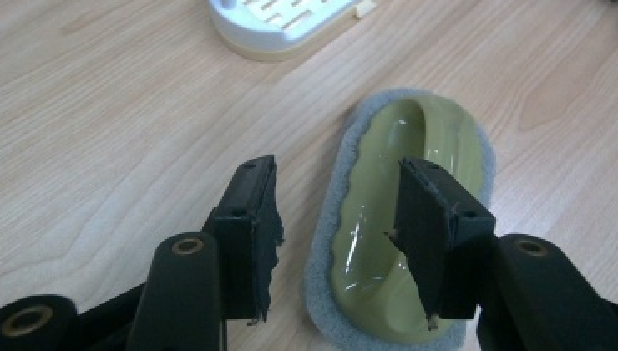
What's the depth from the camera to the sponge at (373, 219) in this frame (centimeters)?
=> 16.0
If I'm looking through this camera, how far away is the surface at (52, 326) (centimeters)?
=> 5.4
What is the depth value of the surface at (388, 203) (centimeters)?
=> 16.1
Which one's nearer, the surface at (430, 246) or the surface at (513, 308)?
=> surface at (513, 308)
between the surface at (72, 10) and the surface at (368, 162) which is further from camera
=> surface at (72, 10)
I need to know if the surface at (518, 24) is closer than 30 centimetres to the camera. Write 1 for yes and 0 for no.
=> 1
